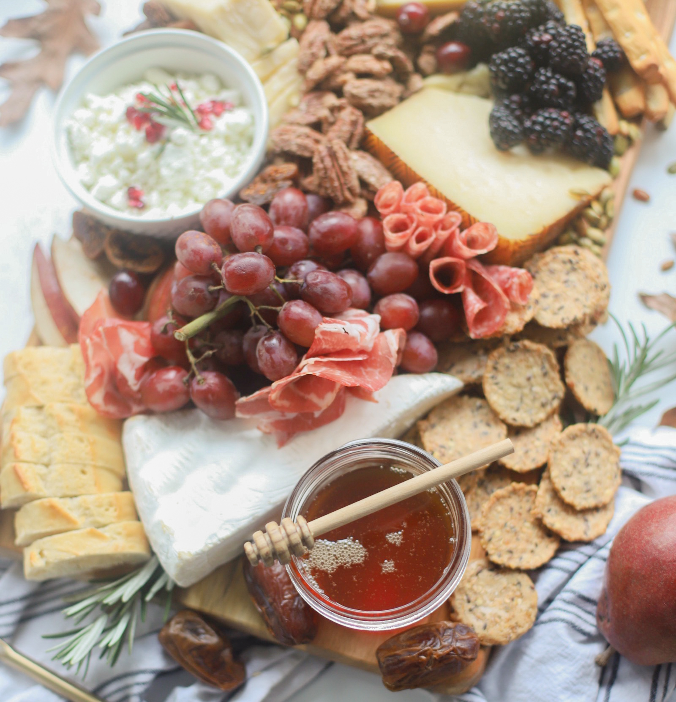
Now determine: the cottage cheese at pixel (164, 158) or the wooden honey dipper at pixel (307, 531), which is farther from the camera?
[a] the wooden honey dipper
[b] the cottage cheese
Answer: b
Tell which is farther away: the folded prosciutto slice at pixel (327, 375) or the sliced manchego cheese at pixel (481, 170).
[a] the folded prosciutto slice
[b] the sliced manchego cheese
Answer: b
Camera distance of the white cheese slice at pixel (243, 471)?
[a] 0.432 metres
[b] 0.303 metres
Answer: a
